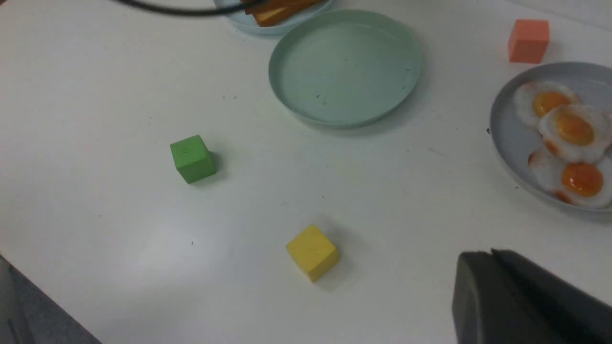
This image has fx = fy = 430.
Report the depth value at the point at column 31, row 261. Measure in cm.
46.6 centimetres.
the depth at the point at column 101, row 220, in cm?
48.3 centimetres.
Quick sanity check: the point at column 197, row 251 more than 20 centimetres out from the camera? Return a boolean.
True
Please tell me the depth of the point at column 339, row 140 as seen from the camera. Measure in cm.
50.1 centimetres.
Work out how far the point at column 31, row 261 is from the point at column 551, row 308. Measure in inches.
20.5 inches.
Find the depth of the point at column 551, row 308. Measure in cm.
8.5 centimetres.
